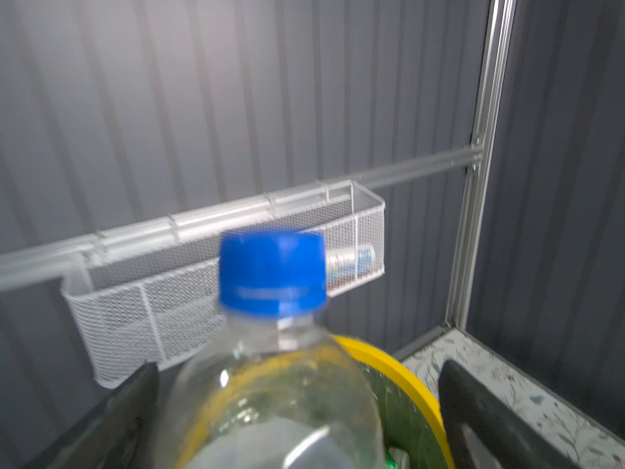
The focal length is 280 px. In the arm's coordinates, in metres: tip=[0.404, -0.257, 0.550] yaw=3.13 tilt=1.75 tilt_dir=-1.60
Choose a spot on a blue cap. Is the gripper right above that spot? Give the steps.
Blue cap: pixel (290, 295)
Spot straight below the gripper: (295, 380)
Offset right in the image ≈ 0.001 m
Offset up in the image ≈ 0.001 m
Image right, in the arm's axes = (cos(yaw), sin(yaw)) = (cos(3.13), sin(3.13)) = (-1.000, 0.012)
Image up, in the arm's axes = (-sin(yaw), cos(yaw)) = (-0.012, -1.000)
Move = offset right × image right + offset up × image up = 0.001 × (-1.000, 0.012) + 0.001 × (-0.012, -1.000) = (-0.001, -0.001) m
Target = tip + move = (0.404, -0.257) + (-0.001, -0.001) = (0.403, -0.258) m
Length of the move = √((-0.001)² + (-0.001)²) = 0.001 m
Lined up (within 0.02 m)? 0.001 < 0.02, so yes
